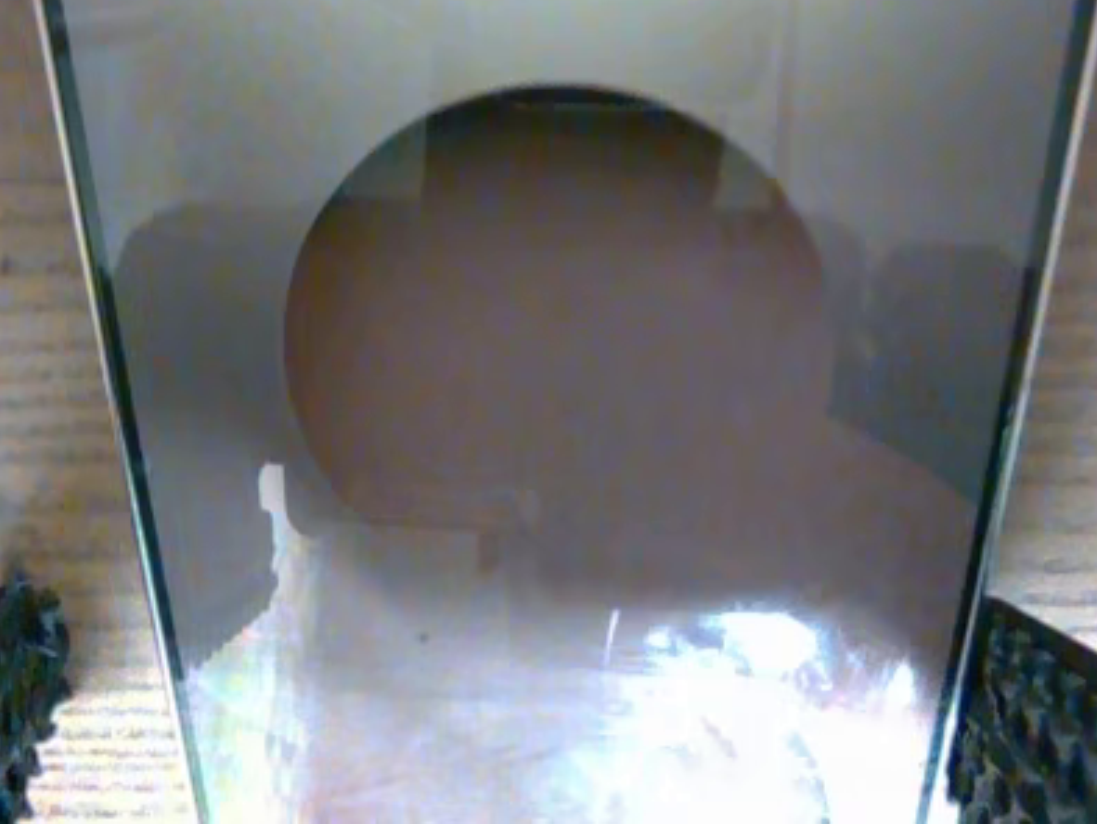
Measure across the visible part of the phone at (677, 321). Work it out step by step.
Physical size: about 8.7 cm
Edges: (98, 321), (1037, 321)
Apparent size = 1037 - 98 = 939 px
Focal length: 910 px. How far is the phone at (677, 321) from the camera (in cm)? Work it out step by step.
Distance from the camera = focal length * physical size / apparent size = 910 * 8.7 / 939 = 8.4 cm
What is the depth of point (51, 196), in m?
0.080
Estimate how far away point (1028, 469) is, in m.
0.089
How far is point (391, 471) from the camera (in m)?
0.090
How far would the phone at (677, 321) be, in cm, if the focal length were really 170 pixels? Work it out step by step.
Distance from the camera = focal length * physical size / apparent size = 170 * 8.7 / 939 = 1.6 cm
